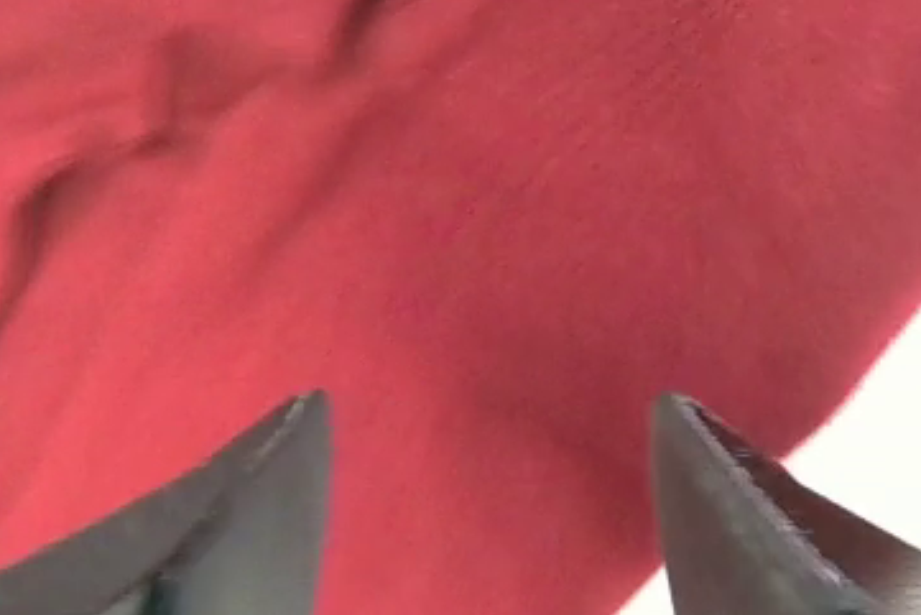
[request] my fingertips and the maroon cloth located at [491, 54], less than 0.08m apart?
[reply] Yep.
